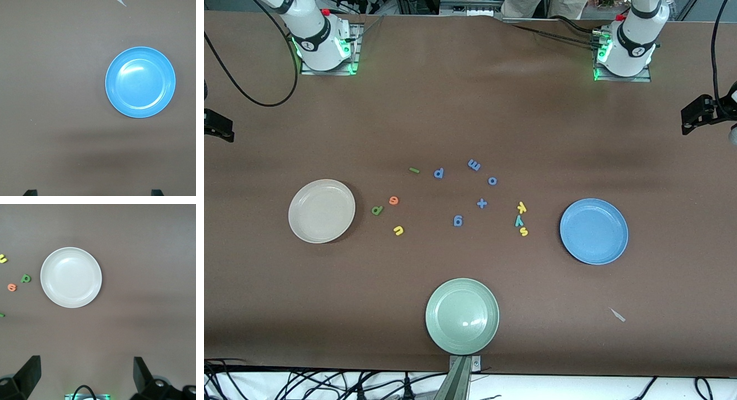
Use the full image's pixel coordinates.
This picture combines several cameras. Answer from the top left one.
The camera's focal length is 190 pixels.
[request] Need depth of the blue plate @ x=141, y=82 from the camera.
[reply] Looks like 55.7 cm.
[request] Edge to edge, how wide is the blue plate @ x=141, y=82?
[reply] Best guess: 19.9 cm.
